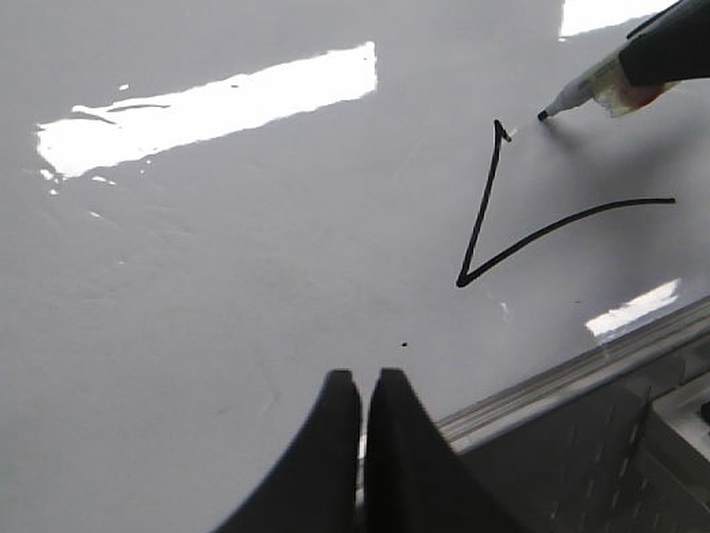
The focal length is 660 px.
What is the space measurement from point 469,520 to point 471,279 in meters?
0.296

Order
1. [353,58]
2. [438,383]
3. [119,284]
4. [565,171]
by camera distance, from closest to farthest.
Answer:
[119,284], [438,383], [353,58], [565,171]

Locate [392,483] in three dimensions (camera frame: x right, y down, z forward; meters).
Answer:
(0.005, 0.026, 0.081)

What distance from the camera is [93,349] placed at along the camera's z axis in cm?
29.1

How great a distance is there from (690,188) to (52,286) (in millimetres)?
383

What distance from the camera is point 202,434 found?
299 millimetres

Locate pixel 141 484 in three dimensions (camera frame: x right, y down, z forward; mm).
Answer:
(-89, 90, 286)

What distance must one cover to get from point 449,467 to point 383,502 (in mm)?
10

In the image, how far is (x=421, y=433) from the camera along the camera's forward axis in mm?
91

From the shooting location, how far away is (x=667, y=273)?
41.0cm

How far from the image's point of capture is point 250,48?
349 mm

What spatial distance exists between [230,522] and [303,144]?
0.292 m

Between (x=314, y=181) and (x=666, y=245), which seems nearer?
(x=314, y=181)

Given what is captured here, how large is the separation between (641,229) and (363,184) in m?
0.184

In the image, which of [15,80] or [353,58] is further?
[353,58]

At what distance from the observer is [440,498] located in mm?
77

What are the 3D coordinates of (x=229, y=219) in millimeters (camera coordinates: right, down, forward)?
(-61, -23, 324)

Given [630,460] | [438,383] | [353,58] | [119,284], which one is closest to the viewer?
[119,284]

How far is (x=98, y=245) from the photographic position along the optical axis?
0.989 ft

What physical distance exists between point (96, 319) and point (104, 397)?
33mm

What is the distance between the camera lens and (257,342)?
0.316m

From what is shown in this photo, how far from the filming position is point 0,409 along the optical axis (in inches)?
10.83

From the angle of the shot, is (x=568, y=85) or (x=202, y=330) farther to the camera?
(x=568, y=85)
